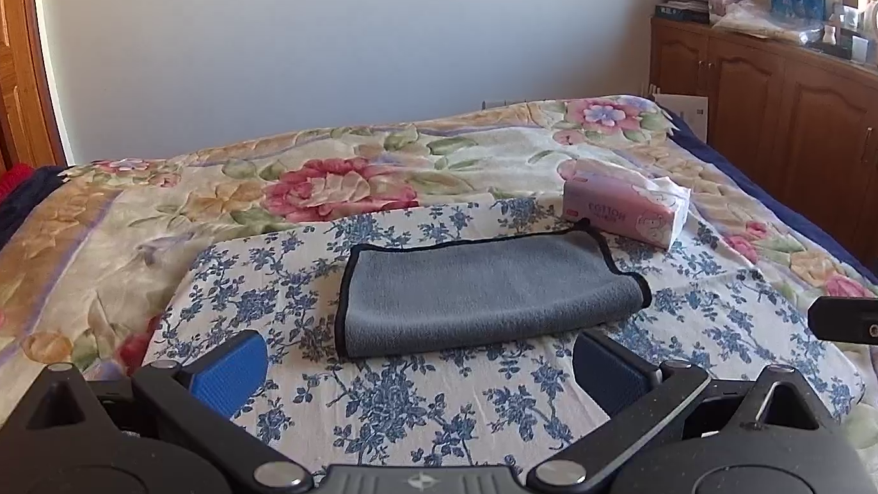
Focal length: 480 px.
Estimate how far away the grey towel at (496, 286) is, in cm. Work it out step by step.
True size ≈ 28.9 cm
Edges: (340, 303), (634, 273)
Size in the image = sqrt((634 - 340)^2 + (303 - 273)^2) = 296 px
Depth = focal length * true size / size in the image = 480 * 28.9 / 296 = 46.9 cm
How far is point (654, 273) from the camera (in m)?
0.49
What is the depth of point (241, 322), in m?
0.45
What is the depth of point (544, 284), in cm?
47.4
